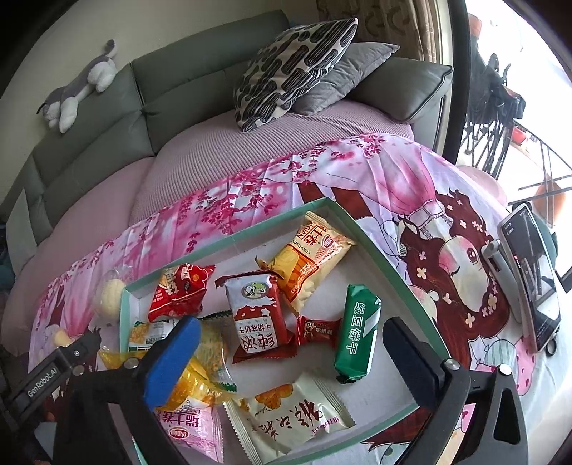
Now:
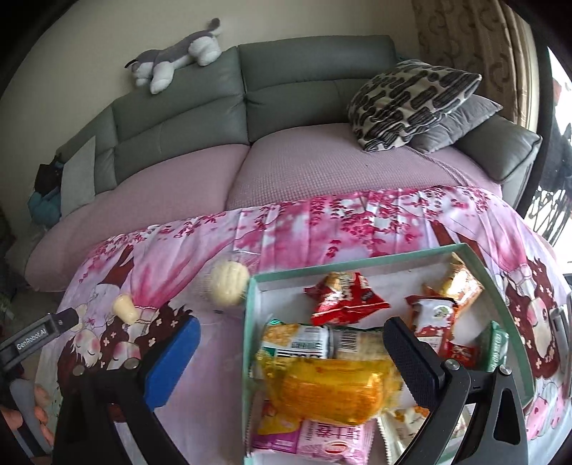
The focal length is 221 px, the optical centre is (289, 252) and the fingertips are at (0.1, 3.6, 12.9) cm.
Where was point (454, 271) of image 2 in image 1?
[296, 235]
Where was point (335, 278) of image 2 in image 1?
[163, 274]
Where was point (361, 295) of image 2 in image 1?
[183, 285]
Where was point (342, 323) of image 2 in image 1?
[181, 314]
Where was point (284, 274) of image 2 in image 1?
[145, 279]
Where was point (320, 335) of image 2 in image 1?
[163, 329]
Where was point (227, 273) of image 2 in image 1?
[106, 291]
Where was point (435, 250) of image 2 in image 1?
[284, 216]
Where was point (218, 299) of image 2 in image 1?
[104, 314]
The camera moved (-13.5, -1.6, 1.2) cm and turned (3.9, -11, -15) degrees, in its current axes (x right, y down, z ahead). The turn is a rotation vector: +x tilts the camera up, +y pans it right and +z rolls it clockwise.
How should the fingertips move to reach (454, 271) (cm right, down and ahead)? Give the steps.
Same point in image 1: (296, 235)
Lens distortion: too large to triangulate
Estimated depth ≈ 19.6 cm
Right of the camera ≈ 18.4 cm
Down from the camera ≈ 2.2 cm
From the fingertips = (right, down, depth) - fingertips = (18.4, 2.2, 19.6) - (0.1, 3.6, 12.9) = (18.3, -1.4, 6.7) cm
If I closed now, would that point be between the fingertips? no
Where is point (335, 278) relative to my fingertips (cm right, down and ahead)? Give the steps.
Same point in image 1: (163, 274)
Lens distortion: too large to triangulate
Estimated depth ≈ 20.4 cm
Right of the camera = (x - centre x) × depth / focal length = (335 - 289) × 20.4 / 221 = 4.2 cm
Down from the camera = (y - centre y) × depth / focal length = (278 - 252) × 20.4 / 221 = 2.4 cm
From the fingertips = (right, down, depth) - fingertips = (4.2, 2.4, 20.4) - (0.1, 3.6, 12.9) = (4.1, -1.2, 7.5) cm
If I closed now, would that point be between the fingertips? no
